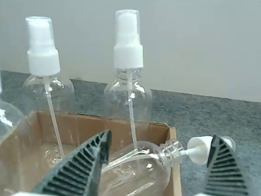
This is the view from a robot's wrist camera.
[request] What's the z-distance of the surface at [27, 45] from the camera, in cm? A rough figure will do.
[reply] Roughly 39 centimeters.
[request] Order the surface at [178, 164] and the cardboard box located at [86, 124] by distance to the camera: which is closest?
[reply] The surface at [178, 164].
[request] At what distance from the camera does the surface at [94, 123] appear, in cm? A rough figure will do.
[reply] Roughly 22 centimeters.
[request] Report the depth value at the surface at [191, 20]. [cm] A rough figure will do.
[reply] Roughly 31 centimeters.
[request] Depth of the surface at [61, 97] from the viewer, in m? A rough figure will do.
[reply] Roughly 0.18 meters.
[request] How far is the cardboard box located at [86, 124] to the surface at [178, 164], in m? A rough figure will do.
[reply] Roughly 0.11 meters.
